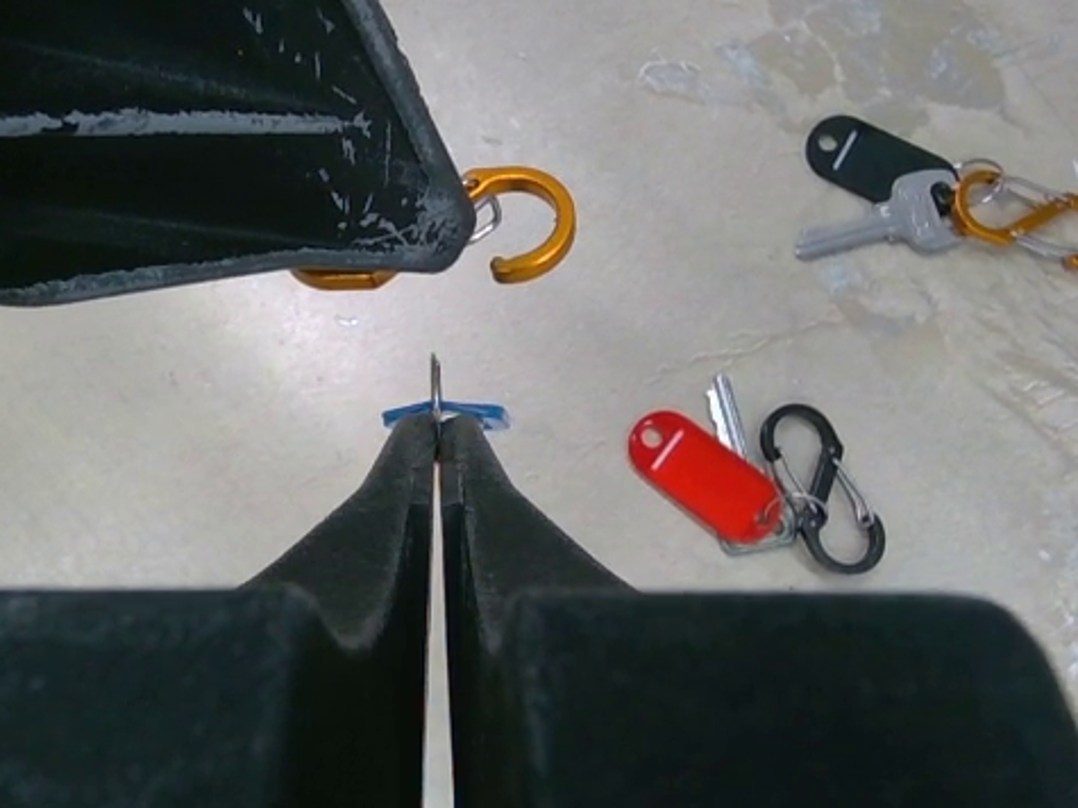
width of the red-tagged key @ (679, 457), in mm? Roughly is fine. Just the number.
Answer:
21
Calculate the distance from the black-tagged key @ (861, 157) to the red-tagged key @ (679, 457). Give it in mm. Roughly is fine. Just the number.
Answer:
112
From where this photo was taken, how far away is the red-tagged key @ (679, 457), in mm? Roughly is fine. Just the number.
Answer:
265
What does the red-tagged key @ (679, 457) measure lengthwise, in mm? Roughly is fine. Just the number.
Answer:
49
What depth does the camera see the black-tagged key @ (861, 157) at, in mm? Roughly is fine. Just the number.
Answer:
281
